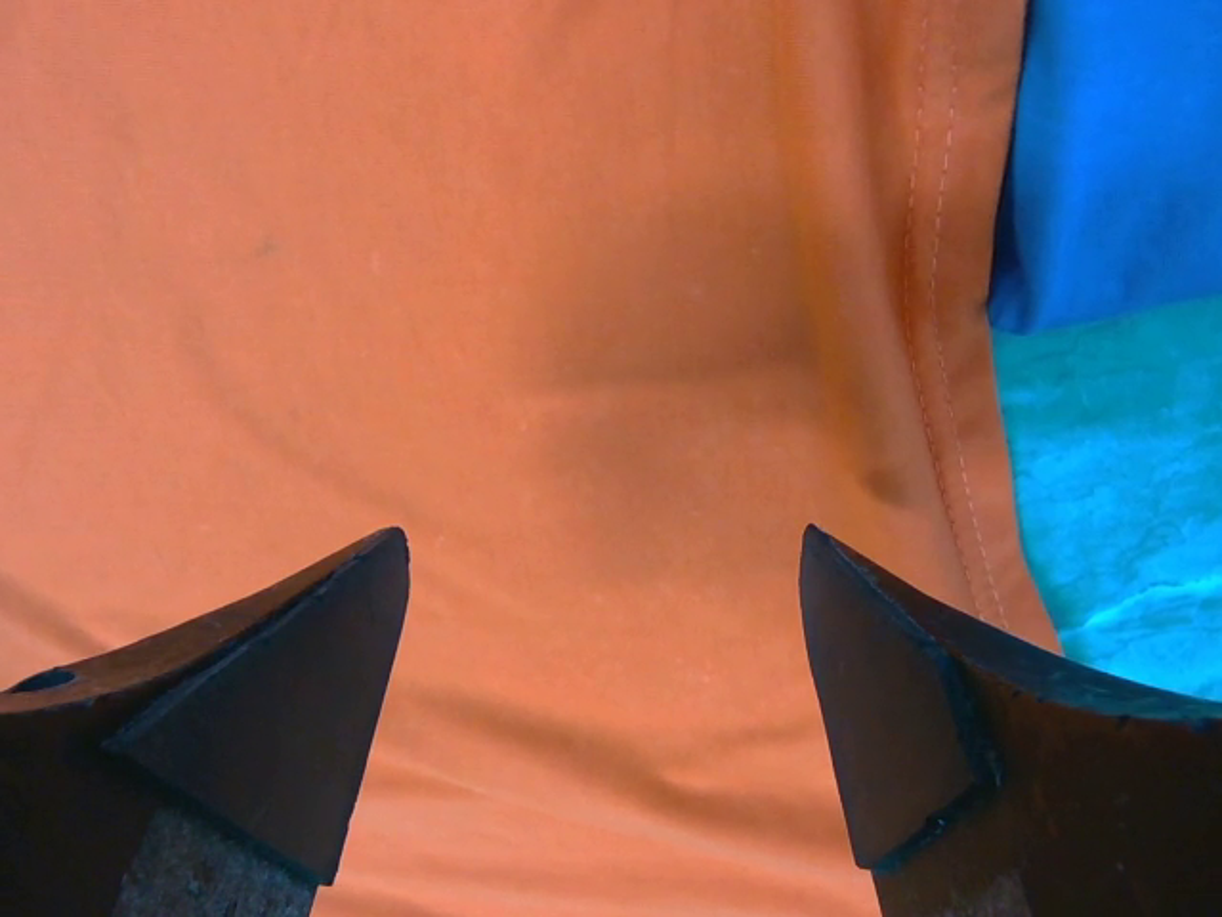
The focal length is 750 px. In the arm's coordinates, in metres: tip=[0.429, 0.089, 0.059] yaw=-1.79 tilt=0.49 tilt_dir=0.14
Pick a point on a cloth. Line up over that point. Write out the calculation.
Cloth: pixel (1110, 224)
Spot straight below the gripper: (638, 459)
Error right in the image ≈ 0.089 m
Error up in the image ≈ 0.062 m
Image right, in the arm's axes = (cos(yaw), sin(yaw)) = (cos(-1.79), sin(-1.79)) = (-0.217, -0.976)
Image up, in the arm's axes = (-sin(yaw), cos(yaw)) = (0.976, -0.217)
Move = error right × image right + error up × image up = 0.089 × (-0.217, -0.976) + 0.062 × (0.976, -0.217) = (0.041, -0.100) m
New position = tip + move = (0.429, 0.089) + (0.041, -0.100) = (0.470, -0.011) m
Distance to move = √(0.041² + (-0.100)²) = 0.108 m
Lined up to begin with (within 0.02 m)? 0.108 ≥ 0.02, so no
